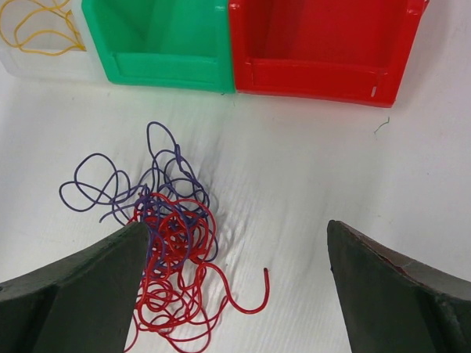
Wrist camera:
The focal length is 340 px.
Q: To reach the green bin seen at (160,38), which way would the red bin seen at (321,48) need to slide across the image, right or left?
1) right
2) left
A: 2
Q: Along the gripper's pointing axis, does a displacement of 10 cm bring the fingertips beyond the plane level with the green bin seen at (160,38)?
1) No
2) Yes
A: 1
